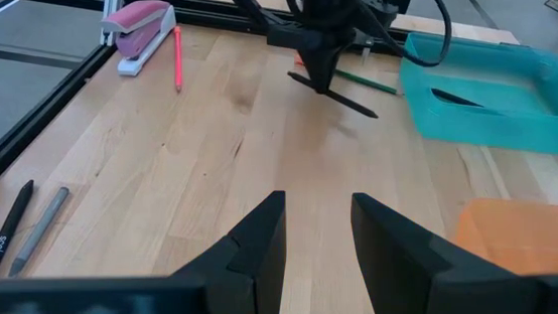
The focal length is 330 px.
- Please determine whether point x=444, y=188 is closer to the camera than point x=154, y=49.
[A] Yes [B] No
- A
- Camera-to-point x=370, y=58 range?
[A] 140 mm [B] 1159 mm [C] 283 mm [D] 573 mm
- D
- how far away is point x=552, y=120 from the camera in this shot
[A] 85 mm [B] 393 mm [C] 182 mm
- B
- Checking: how far is point x=508, y=8 from my camera right now?
[A] 14495 mm [B] 6884 mm [C] 3269 mm
- C
